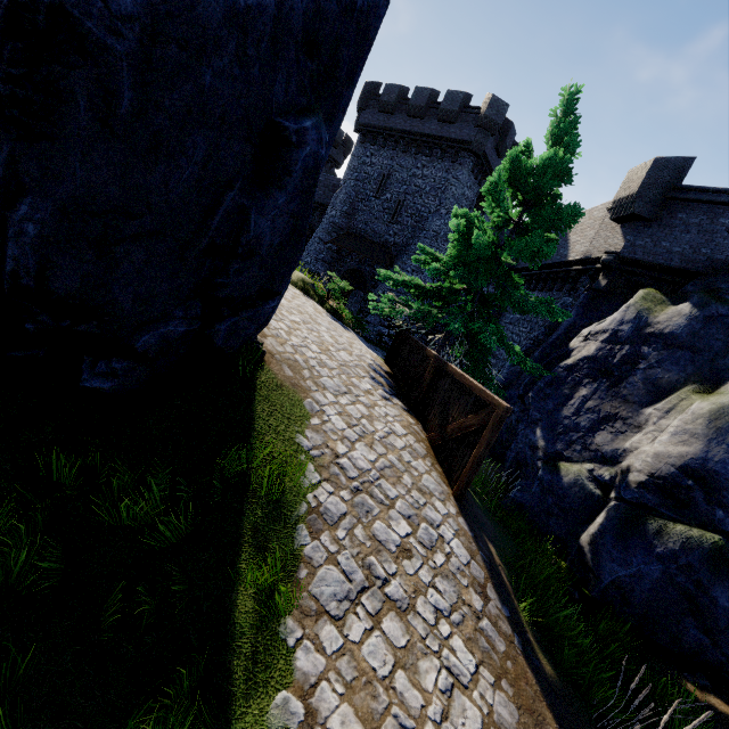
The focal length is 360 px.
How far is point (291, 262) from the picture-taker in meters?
4.75

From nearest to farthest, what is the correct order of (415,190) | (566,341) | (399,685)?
1. (399,685)
2. (566,341)
3. (415,190)

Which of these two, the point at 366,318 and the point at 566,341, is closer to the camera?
the point at 566,341

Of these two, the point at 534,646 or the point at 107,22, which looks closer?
the point at 107,22

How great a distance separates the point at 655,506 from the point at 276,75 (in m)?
10.2

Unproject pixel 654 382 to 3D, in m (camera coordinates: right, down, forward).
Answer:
(7.67, 0.47, 9.64)

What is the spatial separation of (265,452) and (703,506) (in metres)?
8.79

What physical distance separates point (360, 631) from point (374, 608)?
0.30 metres

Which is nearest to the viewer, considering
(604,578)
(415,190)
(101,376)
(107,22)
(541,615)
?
(107,22)

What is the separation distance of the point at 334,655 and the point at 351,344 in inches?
330

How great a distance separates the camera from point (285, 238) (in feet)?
14.1

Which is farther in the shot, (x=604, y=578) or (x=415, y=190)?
(x=415, y=190)

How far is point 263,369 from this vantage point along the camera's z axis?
21.0 feet

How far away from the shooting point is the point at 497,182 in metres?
10.7

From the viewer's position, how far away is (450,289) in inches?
465

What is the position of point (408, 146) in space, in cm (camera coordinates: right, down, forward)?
(317, -1578, 2638)

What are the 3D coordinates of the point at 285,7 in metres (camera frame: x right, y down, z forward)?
(-0.60, -2.69, 2.74)

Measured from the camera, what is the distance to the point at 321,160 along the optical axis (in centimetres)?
380

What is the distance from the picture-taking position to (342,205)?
2889 cm

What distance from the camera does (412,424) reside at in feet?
27.1

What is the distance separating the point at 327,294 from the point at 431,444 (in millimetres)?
9311

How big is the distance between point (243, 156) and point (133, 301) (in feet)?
5.89

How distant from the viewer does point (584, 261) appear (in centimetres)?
1505
